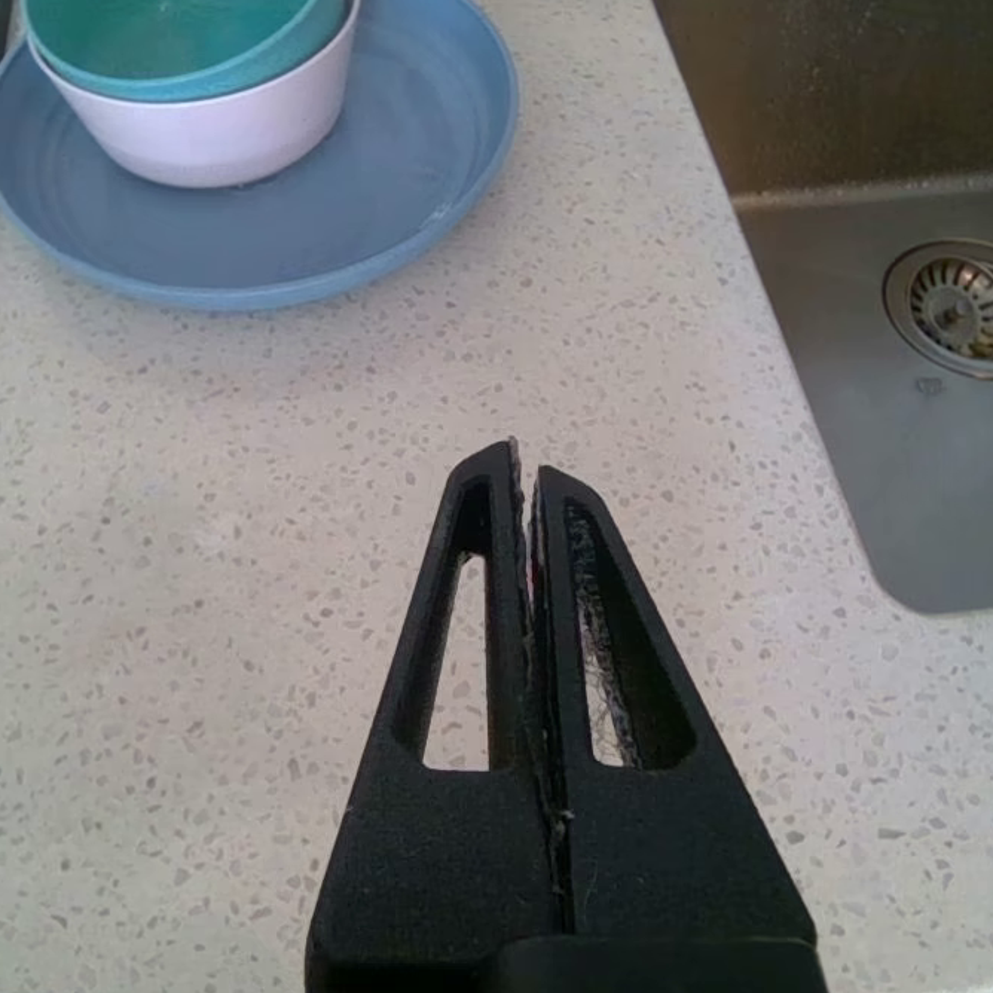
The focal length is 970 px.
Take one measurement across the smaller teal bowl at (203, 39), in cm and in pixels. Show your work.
True span ≈ 10.4 cm
Opposite edges: (30, 39), (330, 39)
Apparent span = 330 - 30 = 300 px
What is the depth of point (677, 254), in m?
0.365
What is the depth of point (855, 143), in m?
0.632
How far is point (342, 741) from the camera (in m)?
0.278
